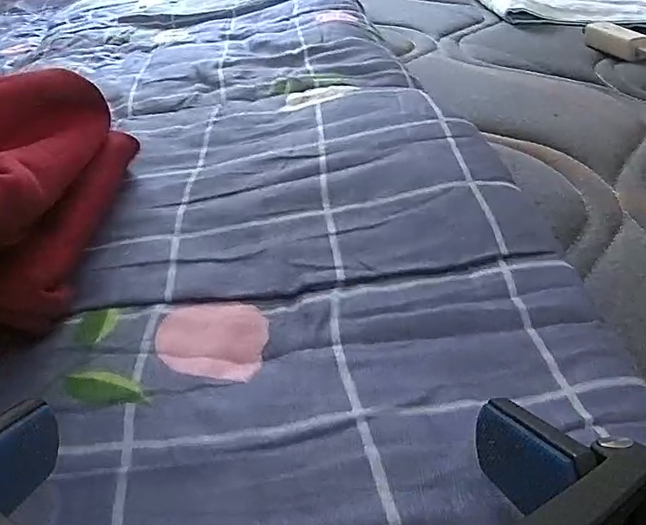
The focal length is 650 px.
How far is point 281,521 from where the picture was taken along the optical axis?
0.150 m

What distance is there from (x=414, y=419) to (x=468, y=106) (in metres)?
0.353

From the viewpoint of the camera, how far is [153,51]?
1.822 ft

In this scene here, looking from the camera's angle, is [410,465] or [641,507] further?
[410,465]

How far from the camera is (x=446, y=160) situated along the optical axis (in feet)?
1.019

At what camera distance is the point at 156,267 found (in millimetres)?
262

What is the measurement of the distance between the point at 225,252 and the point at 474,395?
126 millimetres

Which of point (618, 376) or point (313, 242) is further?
point (313, 242)

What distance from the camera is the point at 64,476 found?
0.166 metres

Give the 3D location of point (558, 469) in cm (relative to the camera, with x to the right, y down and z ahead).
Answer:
(4.1, 3.5, 10.2)

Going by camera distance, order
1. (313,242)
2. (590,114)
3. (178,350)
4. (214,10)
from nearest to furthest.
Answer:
(178,350), (313,242), (590,114), (214,10)

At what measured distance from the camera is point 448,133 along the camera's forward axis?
1.105ft

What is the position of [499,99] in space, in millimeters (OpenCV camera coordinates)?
(141, -127, 487)

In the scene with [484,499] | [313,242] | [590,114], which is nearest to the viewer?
[484,499]

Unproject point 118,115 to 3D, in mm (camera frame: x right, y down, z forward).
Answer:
(-141, -102, 426)

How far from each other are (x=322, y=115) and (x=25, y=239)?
0.205m

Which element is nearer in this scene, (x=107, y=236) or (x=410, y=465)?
(x=410, y=465)

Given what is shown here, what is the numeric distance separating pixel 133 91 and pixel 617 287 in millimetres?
364

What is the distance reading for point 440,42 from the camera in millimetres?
662

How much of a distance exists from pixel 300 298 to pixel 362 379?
0.056 metres

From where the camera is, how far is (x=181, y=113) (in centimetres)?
41.8

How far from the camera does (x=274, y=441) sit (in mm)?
176

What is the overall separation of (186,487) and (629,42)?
2.025 feet
